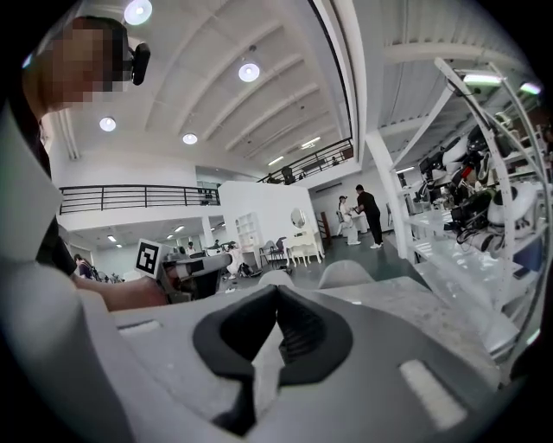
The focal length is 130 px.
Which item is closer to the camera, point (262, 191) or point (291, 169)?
point (262, 191)

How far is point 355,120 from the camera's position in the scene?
1912mm

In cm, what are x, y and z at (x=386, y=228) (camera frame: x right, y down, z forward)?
(456.8, 34.8, 452.5)

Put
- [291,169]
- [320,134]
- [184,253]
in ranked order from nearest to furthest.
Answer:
1. [184,253]
2. [291,169]
3. [320,134]

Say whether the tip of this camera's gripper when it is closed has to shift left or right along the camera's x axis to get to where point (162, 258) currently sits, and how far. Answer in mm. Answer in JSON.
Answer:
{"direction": "left", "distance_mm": 206}

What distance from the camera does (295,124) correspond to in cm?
586.0

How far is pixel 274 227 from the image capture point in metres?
4.356

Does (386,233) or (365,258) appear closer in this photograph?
(365,258)

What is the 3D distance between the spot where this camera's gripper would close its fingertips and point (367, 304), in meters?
0.588

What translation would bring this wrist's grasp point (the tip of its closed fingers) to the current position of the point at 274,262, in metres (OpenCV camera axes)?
(-0.094, 1.366, 4.180)

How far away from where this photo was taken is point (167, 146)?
14.044 feet

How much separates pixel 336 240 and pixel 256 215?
3488 millimetres

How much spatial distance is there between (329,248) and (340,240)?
1.018 m

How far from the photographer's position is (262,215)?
14.957 ft

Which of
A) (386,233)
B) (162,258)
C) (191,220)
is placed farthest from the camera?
(191,220)

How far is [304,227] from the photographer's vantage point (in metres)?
3.821

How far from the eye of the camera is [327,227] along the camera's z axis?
5.043 m

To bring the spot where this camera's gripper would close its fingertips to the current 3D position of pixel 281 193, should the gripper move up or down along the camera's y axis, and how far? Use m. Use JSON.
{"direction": "up", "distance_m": 0.922}

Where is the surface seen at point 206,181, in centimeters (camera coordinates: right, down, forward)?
(-365.1, -201.3, 607.2)

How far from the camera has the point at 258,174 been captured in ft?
27.805

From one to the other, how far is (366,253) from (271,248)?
9.242ft

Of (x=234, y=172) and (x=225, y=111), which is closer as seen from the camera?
(x=225, y=111)

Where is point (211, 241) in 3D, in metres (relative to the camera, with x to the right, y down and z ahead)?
(-2.775, 0.895, 5.114)

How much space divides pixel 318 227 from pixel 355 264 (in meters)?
3.019

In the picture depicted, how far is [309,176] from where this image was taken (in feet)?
16.608

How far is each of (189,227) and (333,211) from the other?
275.98 inches

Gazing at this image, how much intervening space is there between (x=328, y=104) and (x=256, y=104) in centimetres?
322.6
